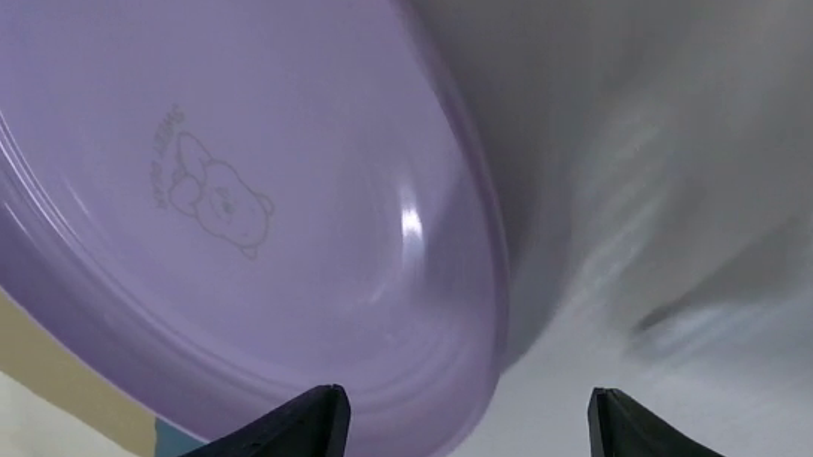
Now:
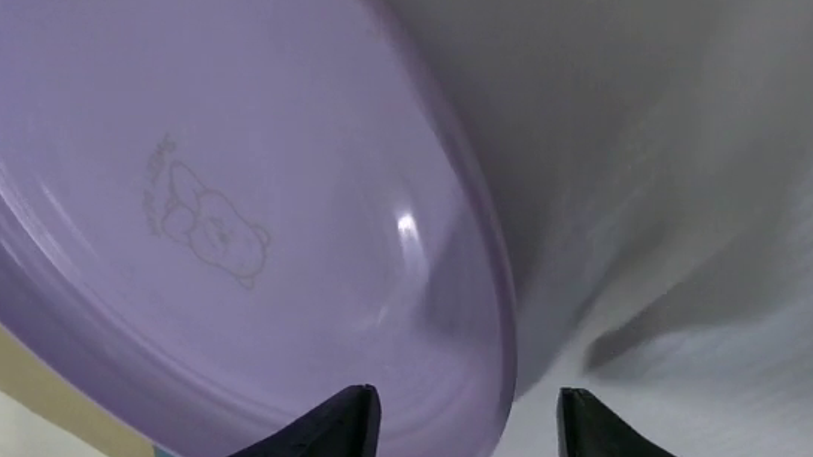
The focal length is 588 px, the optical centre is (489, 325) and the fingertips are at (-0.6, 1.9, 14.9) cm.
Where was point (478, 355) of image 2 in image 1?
[472, 321]
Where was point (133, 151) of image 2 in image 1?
[142, 122]
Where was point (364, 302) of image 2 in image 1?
[363, 274]
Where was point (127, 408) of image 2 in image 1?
[130, 380]
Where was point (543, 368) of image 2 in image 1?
[538, 330]
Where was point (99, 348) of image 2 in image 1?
[101, 320]
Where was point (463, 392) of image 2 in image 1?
[457, 358]
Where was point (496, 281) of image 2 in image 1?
[491, 245]
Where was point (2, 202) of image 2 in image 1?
[12, 173]
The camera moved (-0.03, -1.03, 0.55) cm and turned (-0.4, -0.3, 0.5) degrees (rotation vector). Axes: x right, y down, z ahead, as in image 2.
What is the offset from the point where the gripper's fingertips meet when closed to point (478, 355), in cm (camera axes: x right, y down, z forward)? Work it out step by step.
In image 1: (472, 321)
Lens distortion: small
With the camera's turn undone = (472, 321) rotated by (0.4, 0.3, -0.5) degrees = (475, 317)
Parallax in y = 317 - 355 = -38 px
Pixels from centre = 317 - 325 = -8 px
Depth = (focal length · move down - pixels from centre · move ahead) / parallax = (588 · (-1.03) - (-8) · 0.55) / (-38) = (-605.64 - (-4.4)) / (-38) = -601.24 / (-38) = 15.8 cm
Right of the camera = (x - centre x) · depth / focal length = (478 - 489) · 15.8 / 588 = -0.3 cm
Down from the camera = (y - centre y) · depth / focal length = (355 - 325) · 15.8 / 588 = 0.8 cm
From the fingertips = (right, down, depth) - fingertips = (-0.3, 0.8, 15.8) - (-0.6, 1.9, 14.9) = (0.3, -1.1, 0.9) cm
Would the fingertips close on that exact spot? maybe
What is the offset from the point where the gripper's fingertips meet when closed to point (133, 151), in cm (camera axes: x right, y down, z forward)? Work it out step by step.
In image 1: (142, 122)
Lens distortion: small
With the camera's turn undone = (142, 122) rotated by (0.4, 0.3, -0.5) degrees = (144, 121)
Parallax in y = 121 - 151 = -30 px
Pixels from centre = 121 - 325 = -204 px
Depth = (focal length · move down - pixels from centre · move ahead) / parallax = (588 · (-1.03) - (-204) · 0.55) / (-30) = (-605.64 - (-112.2)) / (-30) = -493.44 / (-30) = 16.4 cm
Right of the camera ≈ -10.0 cm
Down from the camera ≈ -5.0 cm
From the fingertips = (right, down, depth) - fingertips = (-10.0, -5.0, 16.4) - (-0.6, 1.9, 14.9) = (-9.4, -6.9, 1.5) cm
Would the fingertips close on that exact spot? no
